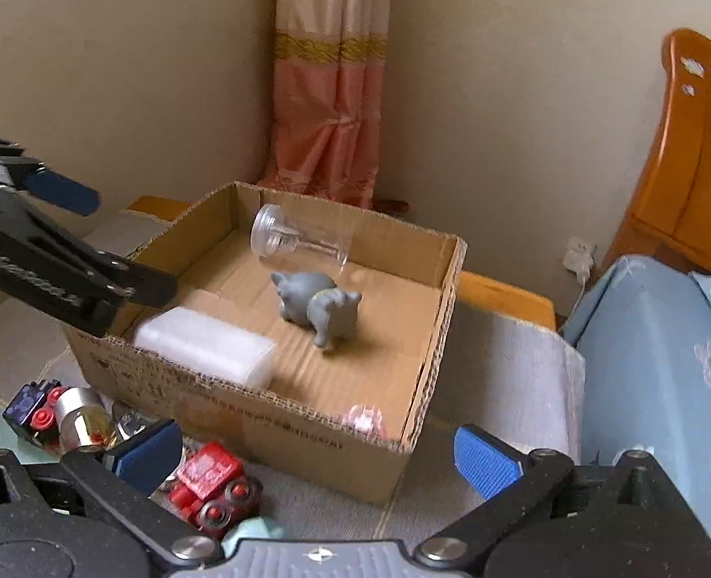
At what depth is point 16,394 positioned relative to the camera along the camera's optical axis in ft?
0.867

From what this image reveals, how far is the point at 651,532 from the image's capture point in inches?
1.95

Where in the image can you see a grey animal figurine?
(318, 306)

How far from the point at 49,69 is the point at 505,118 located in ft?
3.313

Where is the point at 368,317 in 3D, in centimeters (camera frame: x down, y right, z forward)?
(2.5, 1.1, 37.6)

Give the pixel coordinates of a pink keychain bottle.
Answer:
(363, 420)

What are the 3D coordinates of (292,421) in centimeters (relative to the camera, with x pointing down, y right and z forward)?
(7.1, -3.3, 21.7)

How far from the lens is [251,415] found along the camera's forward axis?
0.227 meters

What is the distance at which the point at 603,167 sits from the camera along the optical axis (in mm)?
976

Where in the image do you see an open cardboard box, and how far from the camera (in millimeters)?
[272, 418], 221 millimeters

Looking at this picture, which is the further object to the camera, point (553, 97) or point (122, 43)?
point (553, 97)

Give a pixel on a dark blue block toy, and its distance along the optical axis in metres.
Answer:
(33, 409), 0.233 metres

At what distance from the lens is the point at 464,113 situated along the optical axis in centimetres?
103.6

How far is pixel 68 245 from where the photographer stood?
134 millimetres

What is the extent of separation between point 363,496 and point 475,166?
1.038 m

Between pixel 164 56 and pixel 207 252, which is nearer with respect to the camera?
pixel 207 252

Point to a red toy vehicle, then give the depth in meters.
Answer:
(212, 486), 0.221 meters

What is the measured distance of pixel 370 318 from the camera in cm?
37.5

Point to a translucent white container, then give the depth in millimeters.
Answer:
(207, 349), 265 millimeters

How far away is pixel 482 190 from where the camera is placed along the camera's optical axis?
44.85 inches

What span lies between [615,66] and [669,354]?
71.7 cm

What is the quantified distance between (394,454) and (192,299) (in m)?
0.232

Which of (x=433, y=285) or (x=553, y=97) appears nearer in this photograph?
(x=433, y=285)
